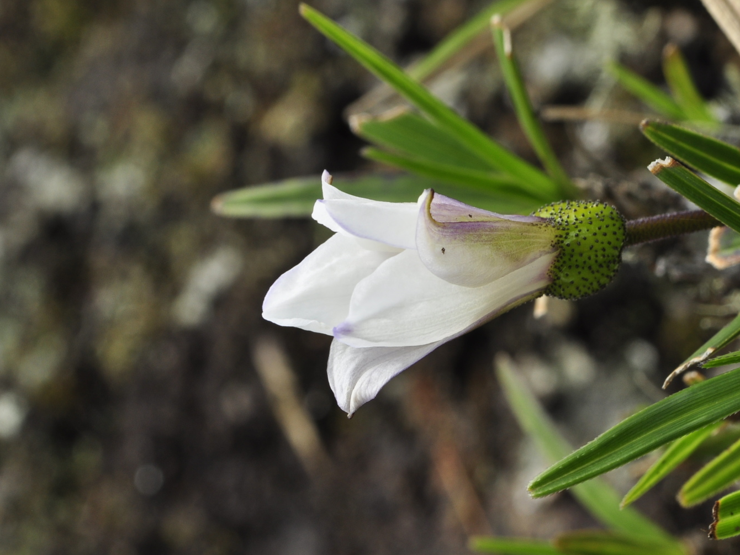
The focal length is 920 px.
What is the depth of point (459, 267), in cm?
11.3
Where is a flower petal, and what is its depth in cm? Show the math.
Position in the image: (429, 302)
Edge pixels: (336, 327), (549, 281)
Size in pixels = sqrt((549 - 336)**2 + (327 - 281)**2) = 218 px
Real size ~ 2.7 cm
Distance from the camera = focal length * real size / size in pixels = 920 * 2.7 / 218 = 11.4 cm
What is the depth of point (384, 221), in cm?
11.0
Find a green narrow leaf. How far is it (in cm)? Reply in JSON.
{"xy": [680, 417], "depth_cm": 11.3}
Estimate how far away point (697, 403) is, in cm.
11.3
